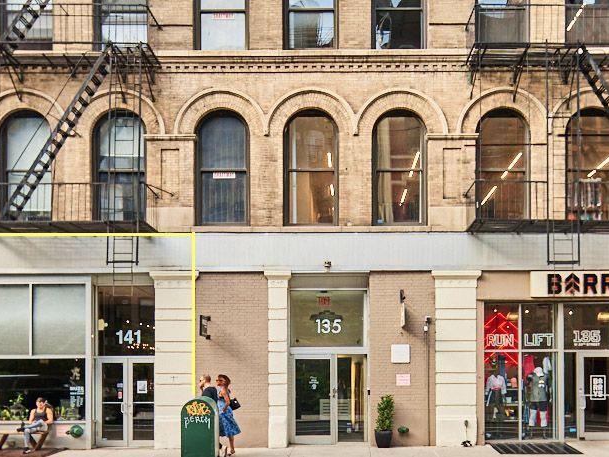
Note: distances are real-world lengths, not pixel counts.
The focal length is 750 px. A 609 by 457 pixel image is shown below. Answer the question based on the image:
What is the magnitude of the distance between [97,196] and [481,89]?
336 inches

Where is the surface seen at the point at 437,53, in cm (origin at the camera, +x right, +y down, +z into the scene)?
(282, -371, 1586)

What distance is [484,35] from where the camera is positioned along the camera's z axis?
16.2 m

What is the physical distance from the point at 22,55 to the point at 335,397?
976 cm

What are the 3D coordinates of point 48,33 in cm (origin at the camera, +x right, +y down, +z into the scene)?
(-558, -425, 1635)

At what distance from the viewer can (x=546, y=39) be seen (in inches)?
629

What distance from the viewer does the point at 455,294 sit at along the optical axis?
15.8 metres

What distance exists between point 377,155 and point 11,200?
752cm

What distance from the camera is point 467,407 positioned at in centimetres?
1563

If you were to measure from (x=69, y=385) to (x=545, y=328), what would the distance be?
10.2 meters

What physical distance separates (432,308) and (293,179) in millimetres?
4058

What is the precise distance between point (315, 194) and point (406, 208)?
1993mm

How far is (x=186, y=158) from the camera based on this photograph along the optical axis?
15956 mm

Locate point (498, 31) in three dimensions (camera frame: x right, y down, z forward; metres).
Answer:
(4.20, -4.27, 16.22)

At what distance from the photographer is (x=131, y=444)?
52.2 feet

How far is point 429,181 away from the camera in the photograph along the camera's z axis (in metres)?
15.9

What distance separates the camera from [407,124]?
16.2m

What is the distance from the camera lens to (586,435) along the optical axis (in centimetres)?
1591
